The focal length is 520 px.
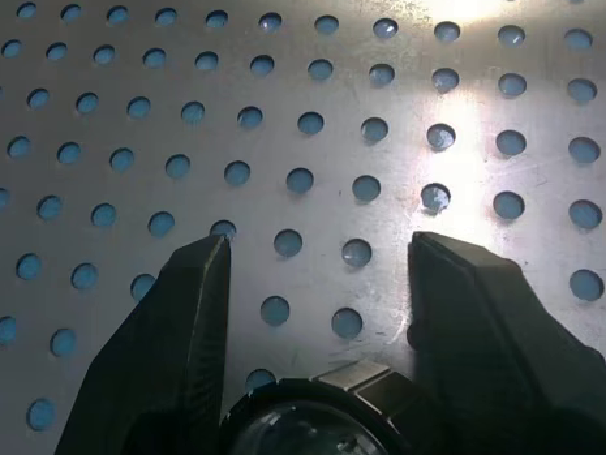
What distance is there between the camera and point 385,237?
11.5 cm

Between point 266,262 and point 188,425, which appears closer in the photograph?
point 188,425

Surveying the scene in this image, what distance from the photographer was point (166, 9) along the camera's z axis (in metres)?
0.144

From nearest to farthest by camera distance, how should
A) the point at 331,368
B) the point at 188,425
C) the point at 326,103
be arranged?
the point at 188,425
the point at 331,368
the point at 326,103

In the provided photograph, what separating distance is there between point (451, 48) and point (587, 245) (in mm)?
57

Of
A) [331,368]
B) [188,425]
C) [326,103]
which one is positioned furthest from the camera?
[326,103]

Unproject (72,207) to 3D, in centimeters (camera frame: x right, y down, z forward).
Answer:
(-5.8, -0.5, 12.4)

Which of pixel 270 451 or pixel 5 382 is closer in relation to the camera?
pixel 270 451

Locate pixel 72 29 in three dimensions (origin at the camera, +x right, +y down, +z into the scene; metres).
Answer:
(-0.068, -0.059, 0.144)

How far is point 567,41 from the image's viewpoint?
12.8 centimetres

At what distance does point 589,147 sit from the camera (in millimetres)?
118

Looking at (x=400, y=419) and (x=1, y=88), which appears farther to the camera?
(x=1, y=88)

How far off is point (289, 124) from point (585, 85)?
0.231 feet

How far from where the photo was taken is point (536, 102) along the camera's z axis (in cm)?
12.3

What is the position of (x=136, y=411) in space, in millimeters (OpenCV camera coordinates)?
(-21, 23, 62)

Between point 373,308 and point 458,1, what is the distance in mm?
84

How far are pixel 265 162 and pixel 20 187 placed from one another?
65 mm

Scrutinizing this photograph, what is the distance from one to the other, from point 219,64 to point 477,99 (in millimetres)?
66

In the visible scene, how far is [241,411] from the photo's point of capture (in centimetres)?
9.0

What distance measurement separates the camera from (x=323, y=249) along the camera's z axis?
0.377ft

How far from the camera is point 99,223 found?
0.404 feet

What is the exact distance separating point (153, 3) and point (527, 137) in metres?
0.108

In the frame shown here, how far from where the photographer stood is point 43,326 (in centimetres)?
11.5
